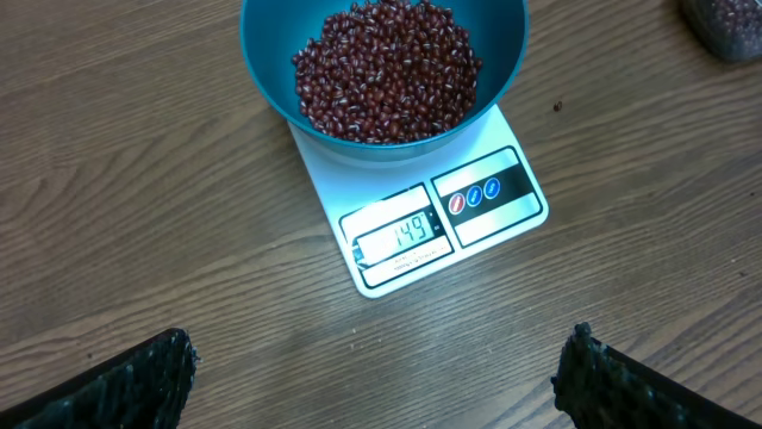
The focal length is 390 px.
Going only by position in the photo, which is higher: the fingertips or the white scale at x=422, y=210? the white scale at x=422, y=210
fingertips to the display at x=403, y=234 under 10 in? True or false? true
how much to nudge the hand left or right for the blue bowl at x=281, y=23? 2.7 in to the left
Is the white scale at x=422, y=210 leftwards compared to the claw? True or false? false
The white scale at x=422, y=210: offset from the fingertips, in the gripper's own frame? 1.1 in to the right, 1.9 in down, 7.2 in forward
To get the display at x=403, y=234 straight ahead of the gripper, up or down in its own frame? down
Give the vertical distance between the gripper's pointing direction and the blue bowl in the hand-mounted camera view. 2.9 in up
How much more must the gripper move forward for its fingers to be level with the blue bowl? approximately 8.6 in
